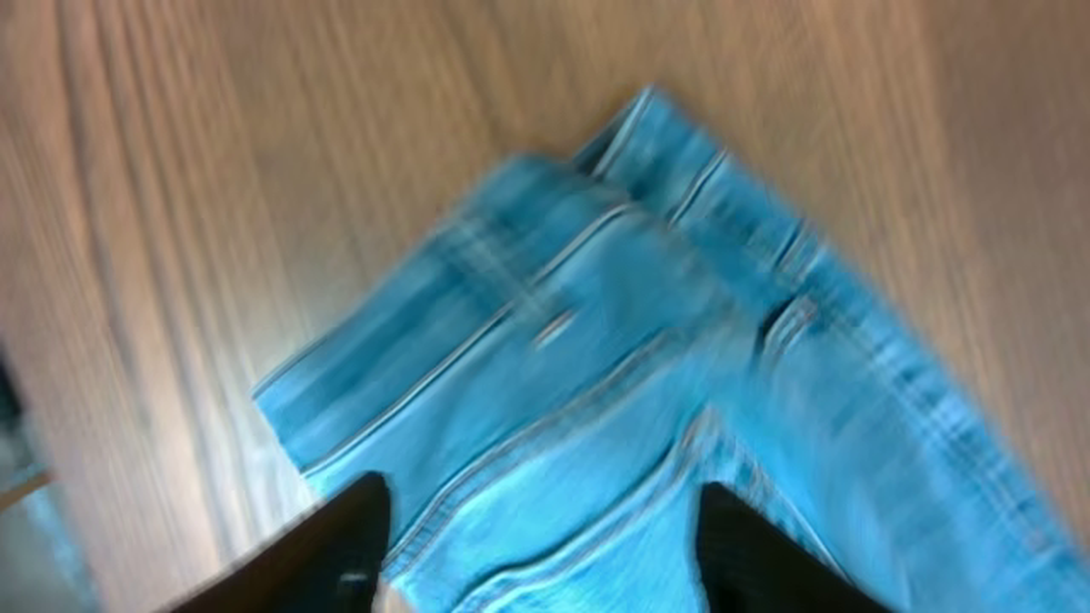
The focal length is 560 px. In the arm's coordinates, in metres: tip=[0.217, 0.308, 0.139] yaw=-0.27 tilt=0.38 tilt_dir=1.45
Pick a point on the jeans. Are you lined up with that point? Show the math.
Jeans: pixel (622, 346)
Spot straight below the gripper: (564, 361)
Offset right in the picture ≈ 0.024 m
Offset up in the picture ≈ 0.007 m
Picture right, in the arm's axes = (cos(yaw), sin(yaw)) = (cos(-0.27), sin(-0.27)) = (0.964, -0.267)
Picture up, in the arm's axes = (-sin(yaw), cos(yaw)) = (0.267, 0.964)
Move = offset right × picture right + offset up × picture up = 0.024 × (0.964, -0.267) + 0.007 × (0.267, 0.964) = (0.025, 0.000) m
New position = tip + move = (0.217, 0.308) + (0.025, 0.000) = (0.242, 0.308) m
Distance to move = √(0.025² + 0.000²) = 0.025 m
Lined up (within 0.02 m)? 0.025 ≥ 0.02, so no
